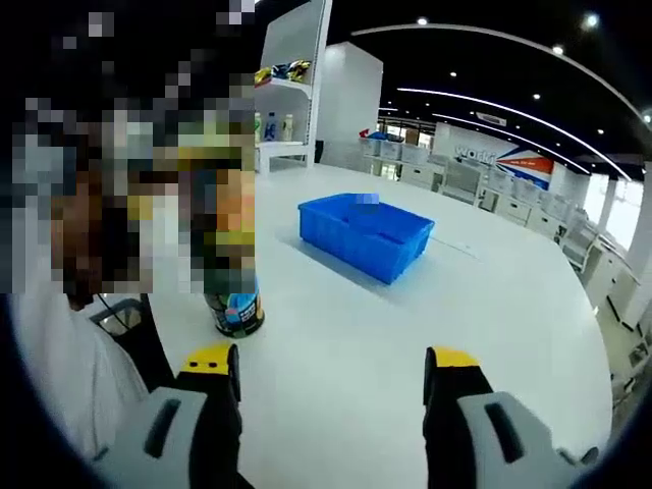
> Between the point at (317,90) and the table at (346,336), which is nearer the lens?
the table at (346,336)
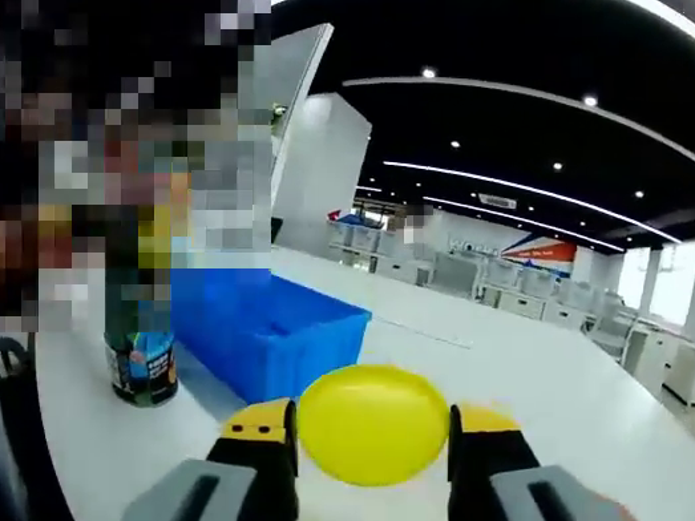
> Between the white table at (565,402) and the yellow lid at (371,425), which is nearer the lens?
the yellow lid
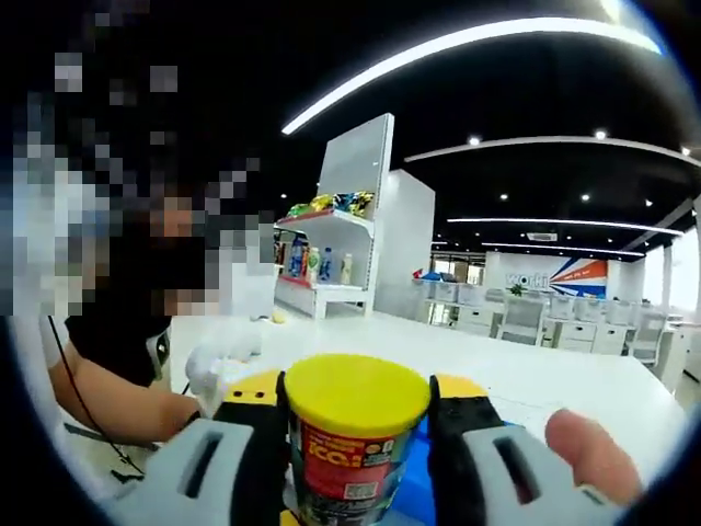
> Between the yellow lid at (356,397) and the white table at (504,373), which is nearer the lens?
the yellow lid
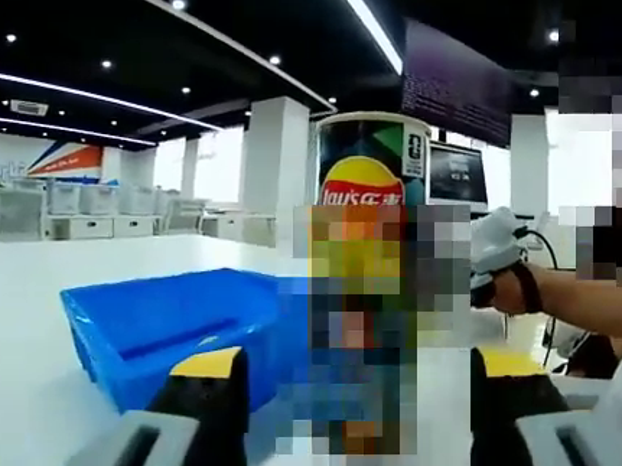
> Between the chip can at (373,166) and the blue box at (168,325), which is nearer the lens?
the chip can
